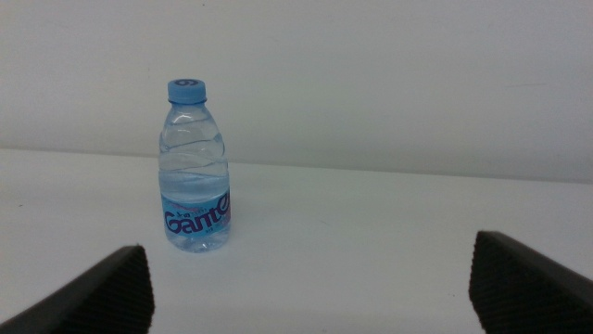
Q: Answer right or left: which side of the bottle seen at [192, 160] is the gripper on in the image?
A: Right
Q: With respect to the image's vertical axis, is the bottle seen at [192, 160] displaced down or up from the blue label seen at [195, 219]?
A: Up
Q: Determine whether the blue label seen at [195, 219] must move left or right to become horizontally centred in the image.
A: Right
